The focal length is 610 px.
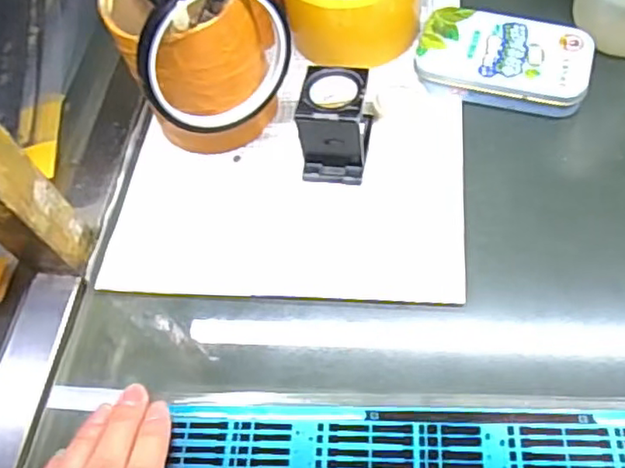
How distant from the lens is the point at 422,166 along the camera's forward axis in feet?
1.229

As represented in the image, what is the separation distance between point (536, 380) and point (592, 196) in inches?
4.72

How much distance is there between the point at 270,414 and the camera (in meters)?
0.308

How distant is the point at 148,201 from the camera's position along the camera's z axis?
0.391 m

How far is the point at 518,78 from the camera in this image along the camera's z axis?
0.372 metres

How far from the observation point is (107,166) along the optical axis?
1.334 ft

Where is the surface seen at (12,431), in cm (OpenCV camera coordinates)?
(-15.4, 10.1, 32.6)

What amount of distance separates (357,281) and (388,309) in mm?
24

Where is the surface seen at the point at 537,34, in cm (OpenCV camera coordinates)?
(14.9, -13.2, 38.8)

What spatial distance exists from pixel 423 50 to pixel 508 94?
6.3 centimetres

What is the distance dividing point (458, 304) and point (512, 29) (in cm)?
19.5

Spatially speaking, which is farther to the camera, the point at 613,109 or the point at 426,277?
the point at 613,109

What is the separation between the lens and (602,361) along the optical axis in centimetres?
30.0

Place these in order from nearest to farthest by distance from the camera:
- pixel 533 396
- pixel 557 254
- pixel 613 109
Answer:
1. pixel 533 396
2. pixel 557 254
3. pixel 613 109

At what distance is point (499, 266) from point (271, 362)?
0.445 feet

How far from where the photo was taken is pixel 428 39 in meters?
0.395

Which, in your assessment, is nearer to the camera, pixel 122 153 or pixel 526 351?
pixel 526 351

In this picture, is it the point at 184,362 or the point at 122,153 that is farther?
the point at 122,153

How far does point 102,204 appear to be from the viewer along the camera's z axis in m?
0.390

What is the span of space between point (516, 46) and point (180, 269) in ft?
0.839

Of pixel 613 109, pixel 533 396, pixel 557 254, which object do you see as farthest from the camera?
pixel 613 109

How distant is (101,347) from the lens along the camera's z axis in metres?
0.349

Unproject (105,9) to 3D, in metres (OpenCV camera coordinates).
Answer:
(-0.114, -0.125, 0.341)
